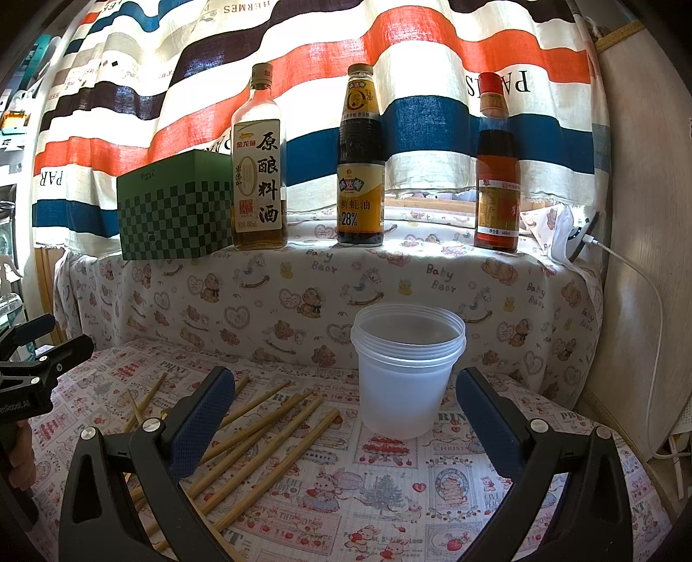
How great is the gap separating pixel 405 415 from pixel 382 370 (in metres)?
0.05

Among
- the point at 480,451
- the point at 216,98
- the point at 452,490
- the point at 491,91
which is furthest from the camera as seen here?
the point at 216,98

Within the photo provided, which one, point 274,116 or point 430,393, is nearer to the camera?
point 430,393

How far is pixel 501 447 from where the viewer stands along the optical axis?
0.204 feet

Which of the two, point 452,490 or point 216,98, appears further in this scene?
point 216,98

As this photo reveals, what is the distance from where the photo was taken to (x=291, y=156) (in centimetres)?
31.5

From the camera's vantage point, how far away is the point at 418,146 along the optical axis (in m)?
0.24

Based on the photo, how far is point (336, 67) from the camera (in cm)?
26.3

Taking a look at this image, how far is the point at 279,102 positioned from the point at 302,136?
0.06m

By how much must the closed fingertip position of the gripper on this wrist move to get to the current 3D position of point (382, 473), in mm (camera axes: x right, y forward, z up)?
(28, 46, -109)

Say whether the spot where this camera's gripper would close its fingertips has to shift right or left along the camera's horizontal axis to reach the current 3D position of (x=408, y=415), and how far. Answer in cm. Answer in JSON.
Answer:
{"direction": "right", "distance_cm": 5.1}

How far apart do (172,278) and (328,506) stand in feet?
1.09

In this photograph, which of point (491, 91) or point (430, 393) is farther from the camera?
point (491, 91)

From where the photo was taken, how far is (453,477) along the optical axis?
0.16 meters

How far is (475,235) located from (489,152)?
116 millimetres

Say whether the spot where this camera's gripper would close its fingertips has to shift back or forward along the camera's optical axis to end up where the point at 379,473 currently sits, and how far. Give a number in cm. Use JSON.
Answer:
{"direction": "forward", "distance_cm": 4.5}

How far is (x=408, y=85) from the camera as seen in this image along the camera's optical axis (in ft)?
0.71

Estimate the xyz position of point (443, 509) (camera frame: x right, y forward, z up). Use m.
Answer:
(0.071, 0.134, -0.158)

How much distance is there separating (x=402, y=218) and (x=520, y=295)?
0.678ft

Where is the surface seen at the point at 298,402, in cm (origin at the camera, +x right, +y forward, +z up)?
(-5.1, 26.1, -11.8)

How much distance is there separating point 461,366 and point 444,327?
106 millimetres

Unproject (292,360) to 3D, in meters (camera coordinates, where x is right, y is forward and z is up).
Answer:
(-0.070, 0.330, -0.089)

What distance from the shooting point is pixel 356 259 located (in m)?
0.28

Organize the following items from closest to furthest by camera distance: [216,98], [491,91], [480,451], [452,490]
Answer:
[452,490] → [480,451] → [491,91] → [216,98]

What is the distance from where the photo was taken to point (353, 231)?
310 millimetres

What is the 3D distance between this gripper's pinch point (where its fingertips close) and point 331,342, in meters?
0.19

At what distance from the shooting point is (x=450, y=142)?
232 mm
